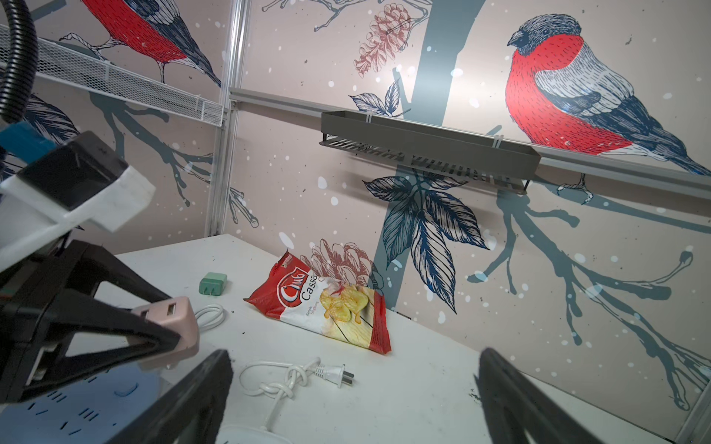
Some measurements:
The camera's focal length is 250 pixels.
Query: Of the surface at 351,37 and the surface at 519,417, which has the smaller depth?
Result: the surface at 519,417
Query: Guess how far the surface at 317,287 is from the lens. [cm]
Result: 53.5 centimeters
Query: What's the distance from my viewpoint to the surface at 76,98? [cm]
Result: 49.7 centimeters
Query: Determine the distance from the surface at 351,37 to the surface at 77,103. [cm]
Result: 61.1 centimeters
